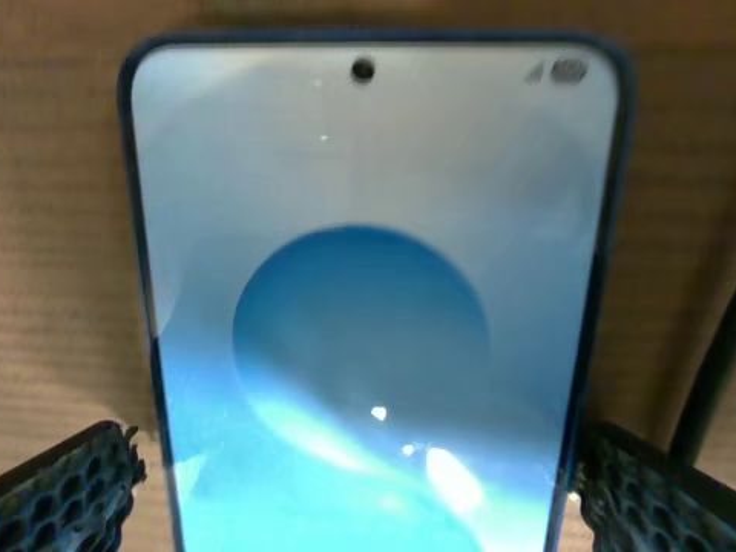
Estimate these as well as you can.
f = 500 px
How much is the distance from the point at x=177, y=115 to the point at x=252, y=351? Use cm. Round it. Spell it out.
four centimetres
Distance from the point at x=345, y=396 to the point at x=549, y=163? Use cm. Round it. Spell it out.
five centimetres
Checking: how far is the point at x=207, y=183 from the point at x=261, y=348? Use cm. Round it. Spell it out.
three centimetres
Could you estimate how far the point at x=207, y=183 is from the camera? Use cm. Round it. Spell it out.
eight centimetres
